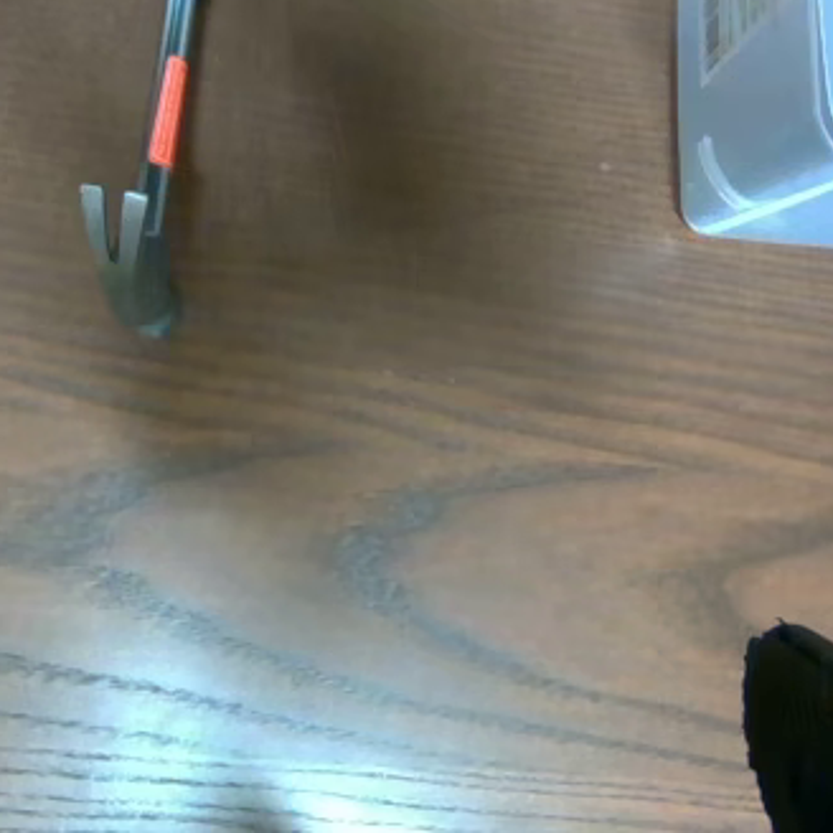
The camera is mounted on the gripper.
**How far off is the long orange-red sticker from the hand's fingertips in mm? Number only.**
189

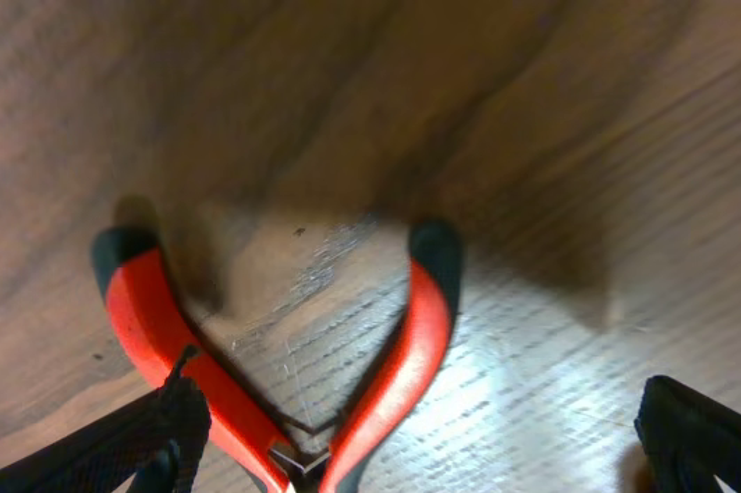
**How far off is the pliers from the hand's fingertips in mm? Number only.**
67

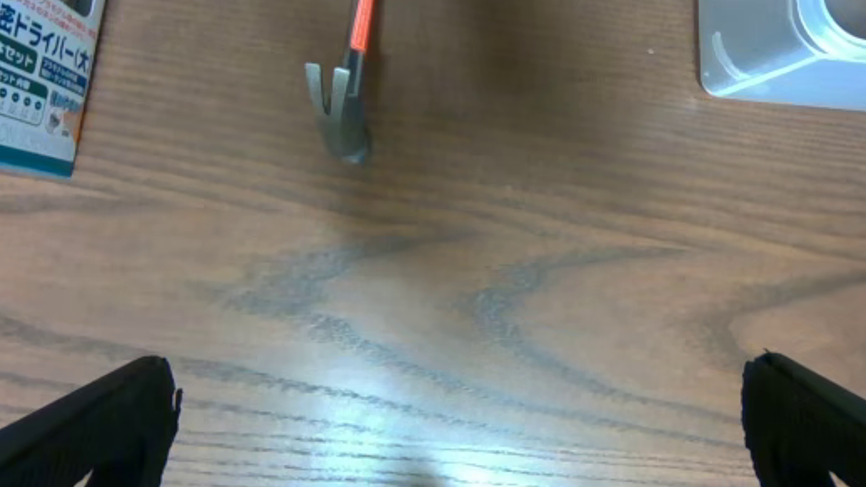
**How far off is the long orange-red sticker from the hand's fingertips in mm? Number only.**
188

